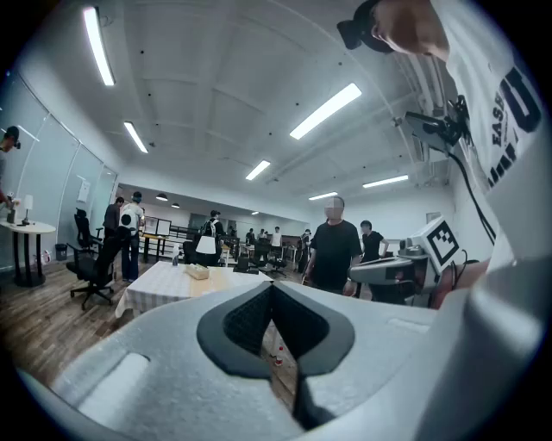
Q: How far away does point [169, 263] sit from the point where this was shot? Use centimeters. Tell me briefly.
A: Point [169, 263] appears at a camera distance of 116.4 cm.
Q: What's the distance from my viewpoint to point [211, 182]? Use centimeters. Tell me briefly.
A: The distance between the lens and point [211, 182] is 426.6 cm.
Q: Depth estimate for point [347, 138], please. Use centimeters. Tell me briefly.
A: The estimated depth of point [347, 138] from the camera is 244.4 cm.
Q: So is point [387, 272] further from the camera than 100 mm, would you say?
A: yes
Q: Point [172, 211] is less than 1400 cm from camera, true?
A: yes
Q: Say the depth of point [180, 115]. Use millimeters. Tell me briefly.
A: The distance from the camera to point [180, 115] is 2329 mm.
